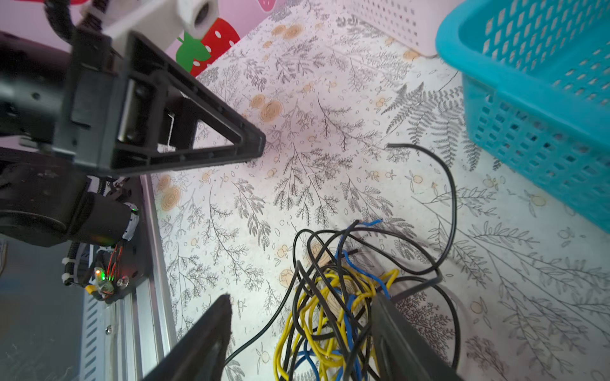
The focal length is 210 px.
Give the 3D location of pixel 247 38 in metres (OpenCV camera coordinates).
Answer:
(-0.115, -0.295, 0.458)

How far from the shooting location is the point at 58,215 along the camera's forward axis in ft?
0.788

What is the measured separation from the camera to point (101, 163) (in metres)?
0.098

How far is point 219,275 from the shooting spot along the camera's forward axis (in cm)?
24.8

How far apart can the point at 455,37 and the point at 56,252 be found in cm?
61.4

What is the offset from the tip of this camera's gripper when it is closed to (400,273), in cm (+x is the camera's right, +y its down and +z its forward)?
(8.7, 2.2, 9.1)

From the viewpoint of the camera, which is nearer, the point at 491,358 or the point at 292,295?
the point at 491,358

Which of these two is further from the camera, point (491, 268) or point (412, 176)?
point (412, 176)

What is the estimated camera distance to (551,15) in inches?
6.81

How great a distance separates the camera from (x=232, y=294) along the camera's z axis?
0.764ft

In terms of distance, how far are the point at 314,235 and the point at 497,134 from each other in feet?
0.570

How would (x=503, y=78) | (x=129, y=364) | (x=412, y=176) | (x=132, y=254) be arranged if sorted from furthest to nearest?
(x=132, y=254) > (x=129, y=364) > (x=412, y=176) > (x=503, y=78)

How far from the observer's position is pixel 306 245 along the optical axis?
8.87 inches

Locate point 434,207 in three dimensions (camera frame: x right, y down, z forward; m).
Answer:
(0.123, 0.019, 0.197)

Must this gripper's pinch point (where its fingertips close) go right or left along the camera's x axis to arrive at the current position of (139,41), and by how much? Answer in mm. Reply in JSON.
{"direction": "left", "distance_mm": 75}

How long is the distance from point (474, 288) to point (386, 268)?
63mm

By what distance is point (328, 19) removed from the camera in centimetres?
38.2

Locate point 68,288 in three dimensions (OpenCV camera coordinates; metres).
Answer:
(-0.356, 0.148, 0.326)

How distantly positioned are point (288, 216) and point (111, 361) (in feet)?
0.848

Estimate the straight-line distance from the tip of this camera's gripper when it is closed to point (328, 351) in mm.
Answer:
86

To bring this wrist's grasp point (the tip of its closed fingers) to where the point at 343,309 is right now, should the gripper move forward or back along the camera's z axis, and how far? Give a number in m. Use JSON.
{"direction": "forward", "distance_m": 0.059}

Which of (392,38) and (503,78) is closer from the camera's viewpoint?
(503,78)

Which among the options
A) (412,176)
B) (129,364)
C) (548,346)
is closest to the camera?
(548,346)

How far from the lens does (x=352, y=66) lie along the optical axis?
311 mm

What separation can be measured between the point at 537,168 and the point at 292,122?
0.824ft

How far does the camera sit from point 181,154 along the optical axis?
117 mm

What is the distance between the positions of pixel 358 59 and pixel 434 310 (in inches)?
11.90
